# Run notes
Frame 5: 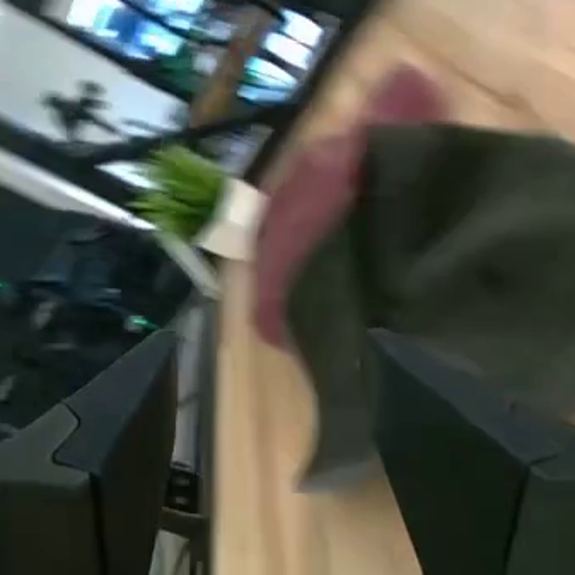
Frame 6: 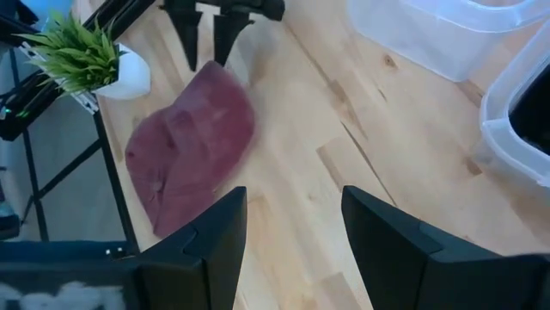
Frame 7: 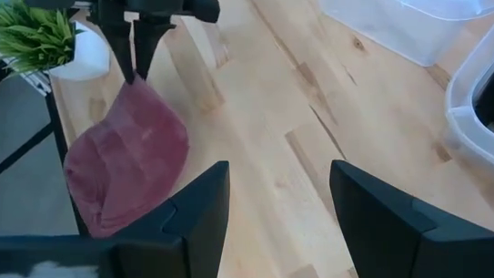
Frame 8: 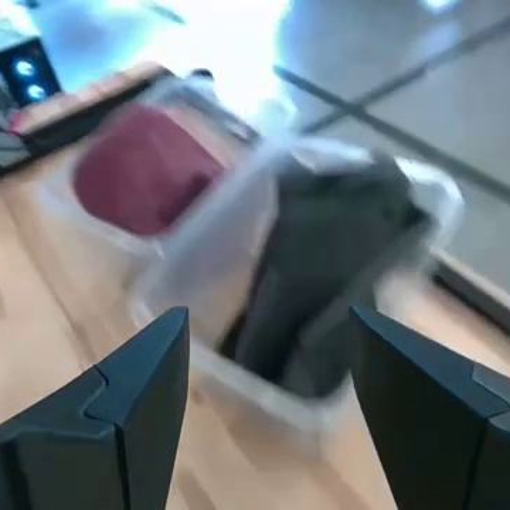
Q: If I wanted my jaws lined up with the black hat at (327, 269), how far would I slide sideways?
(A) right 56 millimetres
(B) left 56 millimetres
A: A
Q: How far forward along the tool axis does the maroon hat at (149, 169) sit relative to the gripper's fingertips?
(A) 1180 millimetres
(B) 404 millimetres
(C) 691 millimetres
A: B
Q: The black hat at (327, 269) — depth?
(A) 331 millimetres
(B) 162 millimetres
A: A
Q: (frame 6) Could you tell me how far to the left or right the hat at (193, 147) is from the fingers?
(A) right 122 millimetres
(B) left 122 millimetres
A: B
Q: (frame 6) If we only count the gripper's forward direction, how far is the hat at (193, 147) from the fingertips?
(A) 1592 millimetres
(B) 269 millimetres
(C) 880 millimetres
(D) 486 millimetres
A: B
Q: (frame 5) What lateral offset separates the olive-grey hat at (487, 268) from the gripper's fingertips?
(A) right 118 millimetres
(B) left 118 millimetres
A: A
